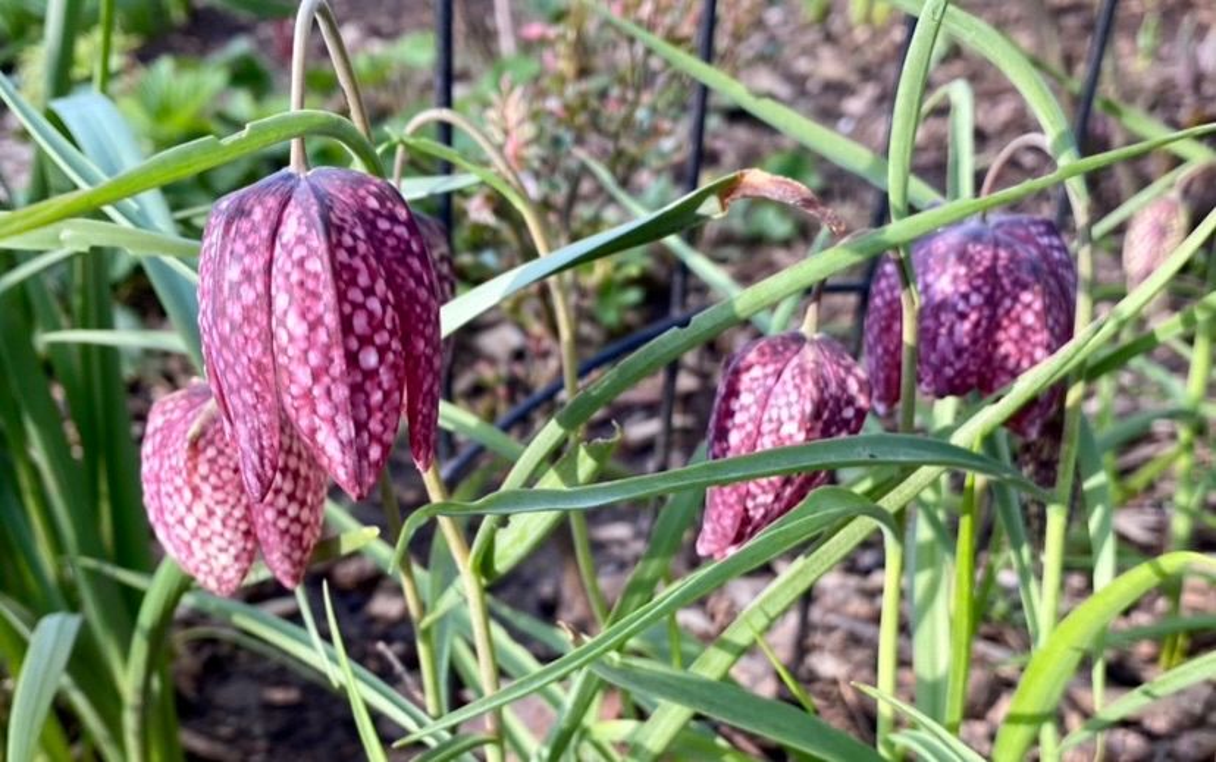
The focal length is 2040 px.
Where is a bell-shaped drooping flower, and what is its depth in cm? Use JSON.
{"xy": [319, 325], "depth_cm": 25.0}
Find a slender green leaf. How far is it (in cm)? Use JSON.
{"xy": [730, 474], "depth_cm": 26.0}
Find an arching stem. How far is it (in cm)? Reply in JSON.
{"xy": [561, 325], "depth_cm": 31.6}
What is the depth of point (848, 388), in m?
0.295
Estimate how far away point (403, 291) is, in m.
0.253
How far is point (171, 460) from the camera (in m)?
0.296
